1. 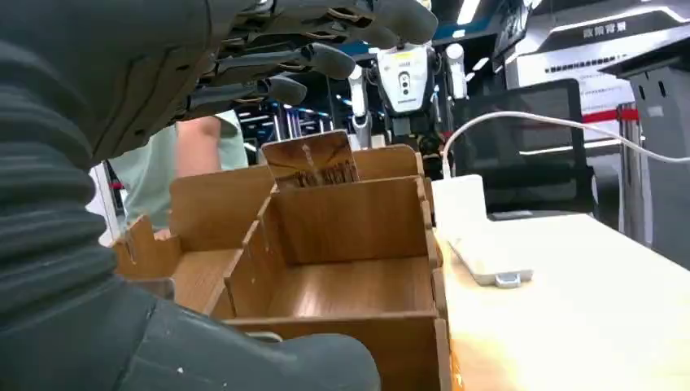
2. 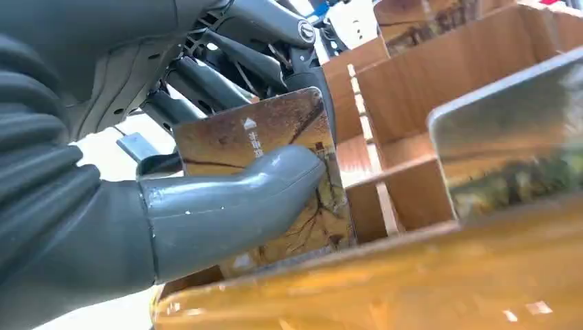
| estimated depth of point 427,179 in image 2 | 5.8in |
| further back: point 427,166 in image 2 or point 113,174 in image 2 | point 113,174 in image 2 |
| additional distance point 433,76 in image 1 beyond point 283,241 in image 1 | 78.5in |
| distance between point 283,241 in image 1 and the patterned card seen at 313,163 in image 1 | 2.3in |
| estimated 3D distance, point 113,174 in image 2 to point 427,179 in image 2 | 23.5in |
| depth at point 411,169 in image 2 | 5.7in |
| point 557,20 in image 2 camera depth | 7.8in |
